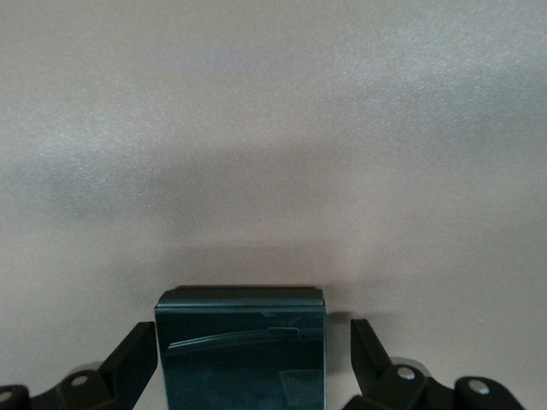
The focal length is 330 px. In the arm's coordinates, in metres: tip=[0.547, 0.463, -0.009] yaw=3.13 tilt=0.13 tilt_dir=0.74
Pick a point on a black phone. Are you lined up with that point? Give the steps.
Black phone: pixel (240, 355)
Going straight down, the gripper lands at: (253, 326)
Gap right in the picture ≈ 0.000 m
Gap up in the picture ≈ 0.006 m (measured parallel to the ground, though from here the point appears below the landing spot)
Picture right, in the arm's axes = (cos(yaw), sin(yaw)) = (cos(3.13), sin(3.13)) = (-1.000, 0.012)
Picture up, in the arm's axes = (-sin(yaw), cos(yaw)) = (-0.012, -1.000)
Move = gap right × picture right + gap up × picture up = 0.000 × (-1.000, 0.012) + 0.006 × (-0.012, -1.000) = (0.000, -0.006) m
New position = tip + move = (0.547, 0.463) + (0.000, -0.006) = (0.547, 0.457) m
Length of the move = √(0.000² + (-0.006)²) = 0.006 m
Lined up (within 0.02 m)? 0.006 < 0.02, so yes
